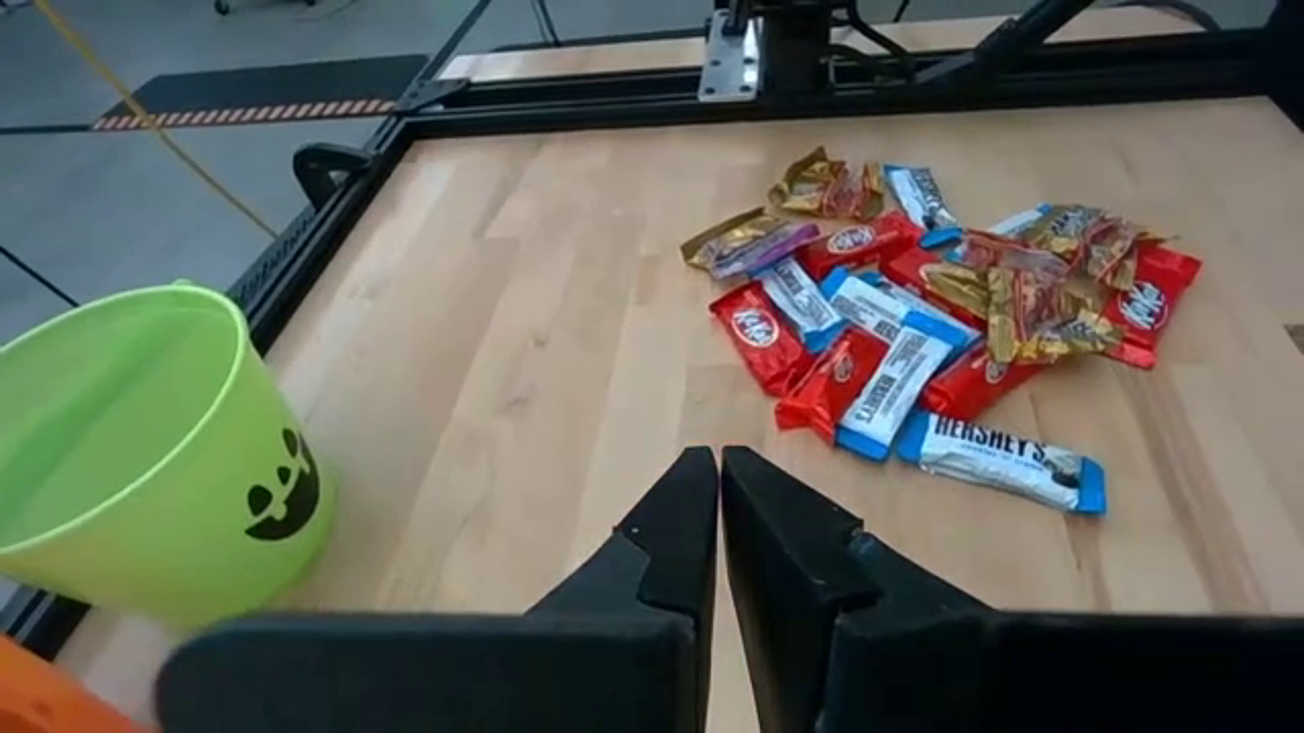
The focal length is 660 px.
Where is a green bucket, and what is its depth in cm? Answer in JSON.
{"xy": [170, 491], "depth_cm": 25.7}
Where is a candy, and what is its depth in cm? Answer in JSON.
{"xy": [974, 455], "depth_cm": 32.0}
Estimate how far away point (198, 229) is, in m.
2.230
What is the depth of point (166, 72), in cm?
323.6
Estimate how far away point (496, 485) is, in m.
0.363
